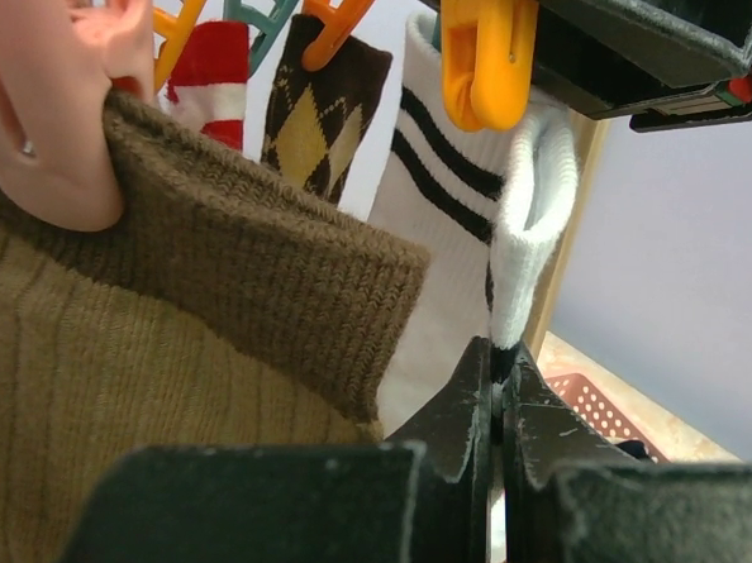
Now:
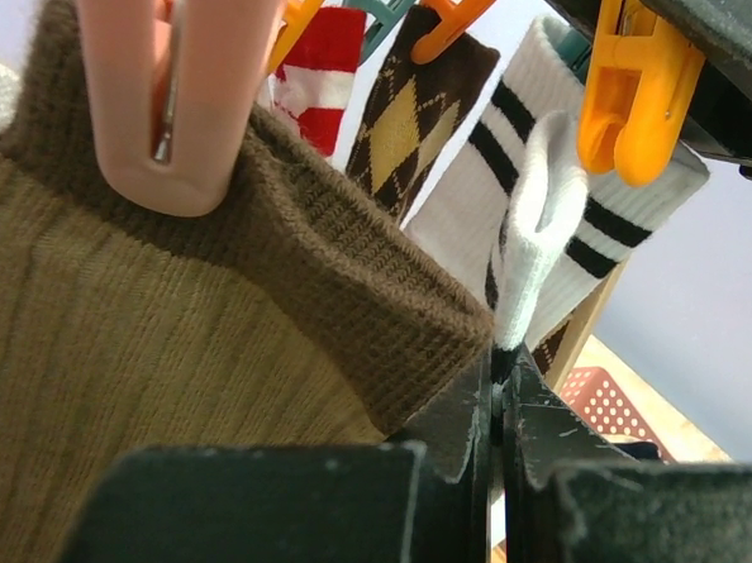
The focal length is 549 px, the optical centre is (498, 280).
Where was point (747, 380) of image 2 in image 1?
[726, 367]
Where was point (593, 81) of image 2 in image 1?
[446, 44]
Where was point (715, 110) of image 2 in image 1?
[581, 65]
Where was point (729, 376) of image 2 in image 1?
[709, 366]
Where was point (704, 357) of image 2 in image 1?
[682, 351]
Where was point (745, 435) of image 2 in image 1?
[733, 423]
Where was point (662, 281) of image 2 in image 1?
[630, 283]
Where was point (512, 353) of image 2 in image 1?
on the gripper
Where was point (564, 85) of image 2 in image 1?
[443, 68]
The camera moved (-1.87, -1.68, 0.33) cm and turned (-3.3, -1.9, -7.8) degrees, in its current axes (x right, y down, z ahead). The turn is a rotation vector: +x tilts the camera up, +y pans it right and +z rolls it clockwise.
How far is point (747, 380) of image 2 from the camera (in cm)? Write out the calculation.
Match in image 1: (726, 367)
Lens distortion: small
Without the rotation = (726, 367) rotated by (3.3, 1.9, 7.8) degrees = (733, 367)
Shift in x = 733 - 747 = -14 px
Pixels from centre = 733 - 498 = 235 px
Depth = (focal length * move right - pixels from centre * move ahead) / shift = (549 * (-1.87) - 235 * 0.33) / (-14) = (-1026.63 - 77.55) / (-14) = -1104.18 / (-14) = 78.9 cm
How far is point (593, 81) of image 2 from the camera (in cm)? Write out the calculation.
Match in image 1: (446, 44)
Lens distortion: small
Without the rotation = (446, 44) rotated by (3.3, 1.9, 7.8) degrees = (499, 2)
Shift in x = 499 - 593 = -94 px
Pixels from centre = 499 - 498 = 1 px
Depth = (focal length * move right - pixels from centre * move ahead) / shift = (549 * (-1.87) - 1 * 0.33) / (-94) = (-1026.63 - 0.33) / (-94) = -1026.96 / (-94) = 10.9 cm
